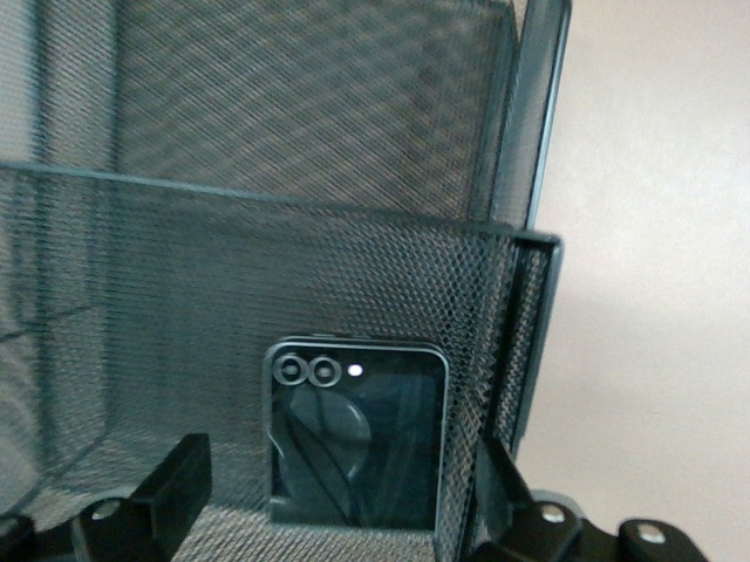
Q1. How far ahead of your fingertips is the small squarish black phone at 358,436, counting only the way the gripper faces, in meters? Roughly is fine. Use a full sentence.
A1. The approach depth from the fingertips to the small squarish black phone at 358,436 is about 0.02 m.

